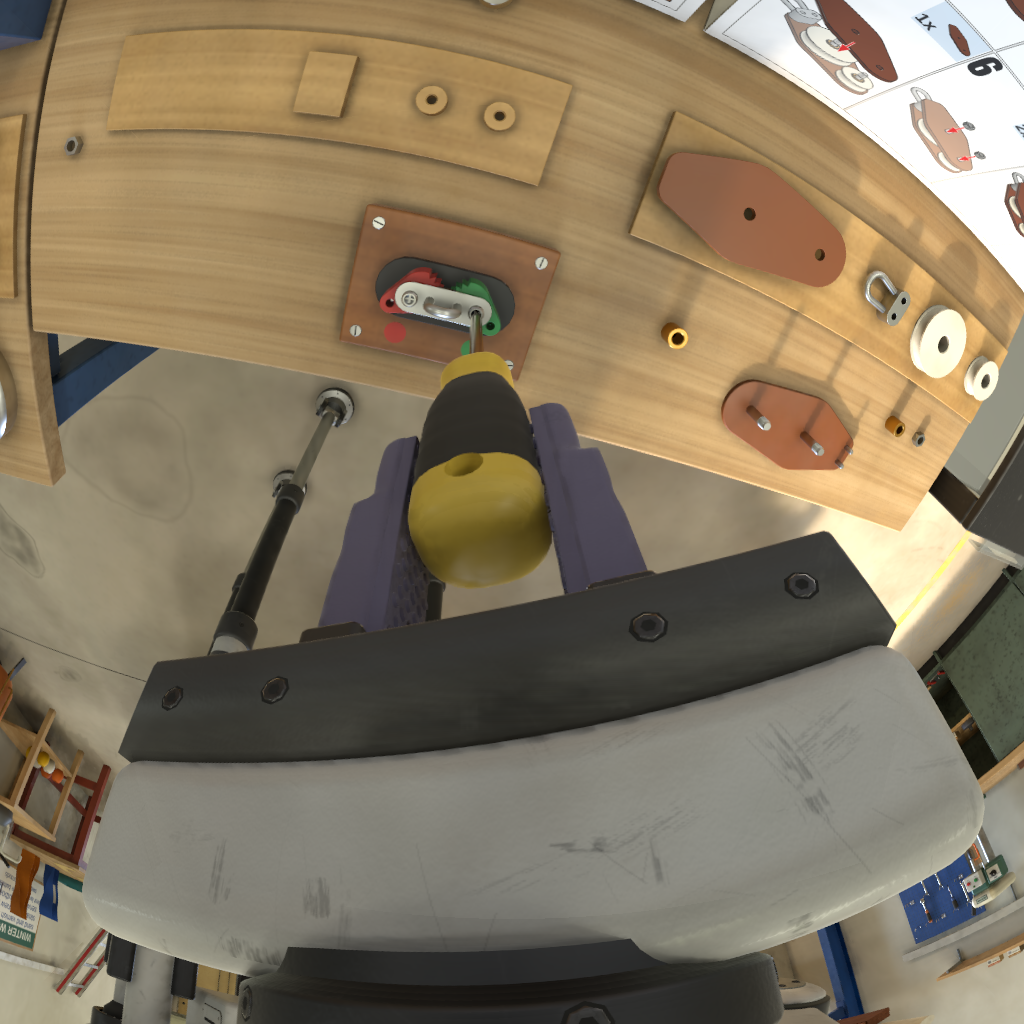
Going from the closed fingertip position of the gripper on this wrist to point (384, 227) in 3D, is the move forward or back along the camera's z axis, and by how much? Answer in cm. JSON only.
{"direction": "forward", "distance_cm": 11.4}

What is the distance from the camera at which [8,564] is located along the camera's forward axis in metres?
1.414

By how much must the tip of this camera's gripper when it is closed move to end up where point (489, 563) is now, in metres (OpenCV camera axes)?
(0.004, 0.029, -0.040)

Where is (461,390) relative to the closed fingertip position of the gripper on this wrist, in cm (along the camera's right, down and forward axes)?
(-0.5, -1.7, -0.4)

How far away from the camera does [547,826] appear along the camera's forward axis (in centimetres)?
4.2

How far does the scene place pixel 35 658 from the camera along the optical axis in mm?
1771

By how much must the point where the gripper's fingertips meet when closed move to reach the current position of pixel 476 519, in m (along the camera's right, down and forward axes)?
(0.002, 0.020, -0.046)

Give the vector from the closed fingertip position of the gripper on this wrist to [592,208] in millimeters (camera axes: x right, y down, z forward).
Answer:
(59, -171, 131)

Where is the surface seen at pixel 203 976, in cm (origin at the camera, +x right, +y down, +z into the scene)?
(-453.3, 682.6, 442.0)

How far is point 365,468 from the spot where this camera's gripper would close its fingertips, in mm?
1228

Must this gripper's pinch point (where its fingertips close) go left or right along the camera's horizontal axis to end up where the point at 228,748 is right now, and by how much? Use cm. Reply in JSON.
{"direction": "left", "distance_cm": 2.8}

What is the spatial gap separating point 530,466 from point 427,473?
0.023 metres

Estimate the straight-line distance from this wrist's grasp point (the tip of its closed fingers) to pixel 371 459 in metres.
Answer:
1.211

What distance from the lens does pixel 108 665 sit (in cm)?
178.7

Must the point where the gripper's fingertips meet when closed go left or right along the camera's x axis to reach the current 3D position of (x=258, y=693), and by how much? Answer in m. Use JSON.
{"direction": "left", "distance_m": 0.026}

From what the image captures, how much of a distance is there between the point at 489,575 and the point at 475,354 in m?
0.096

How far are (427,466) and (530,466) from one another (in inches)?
0.93

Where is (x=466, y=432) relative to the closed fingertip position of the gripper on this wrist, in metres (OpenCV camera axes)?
(-0.002, -0.001, -0.028)

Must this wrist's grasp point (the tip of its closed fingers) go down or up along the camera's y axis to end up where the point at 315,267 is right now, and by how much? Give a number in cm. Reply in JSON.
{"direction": "up", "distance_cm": 13.8}

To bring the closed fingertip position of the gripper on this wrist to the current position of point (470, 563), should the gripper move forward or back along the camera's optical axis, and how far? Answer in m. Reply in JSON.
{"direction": "back", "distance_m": 0.040}
